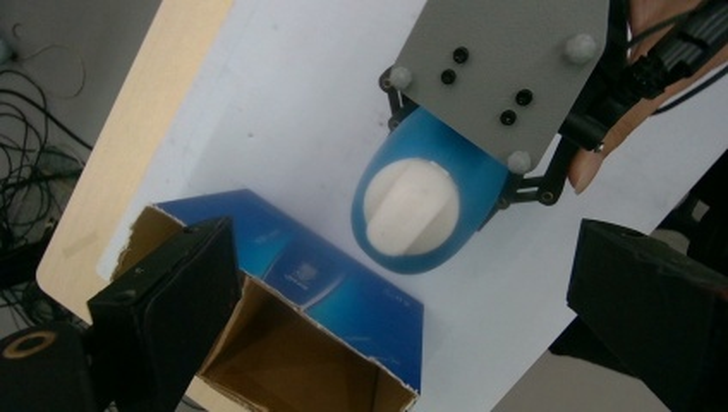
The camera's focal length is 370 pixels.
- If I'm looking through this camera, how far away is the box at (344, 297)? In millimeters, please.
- Around 328 mm
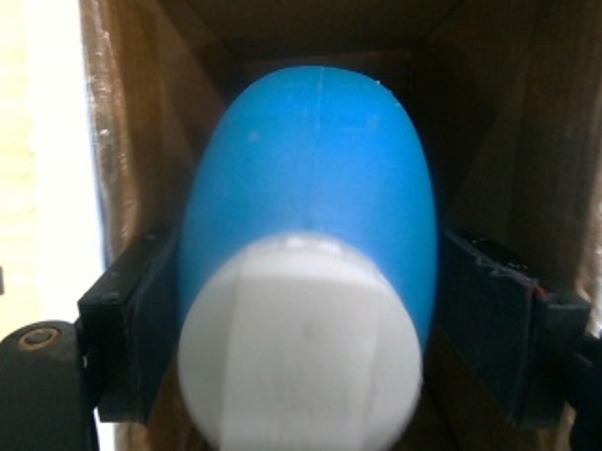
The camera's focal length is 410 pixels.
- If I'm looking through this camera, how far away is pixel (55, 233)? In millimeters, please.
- Around 257 mm
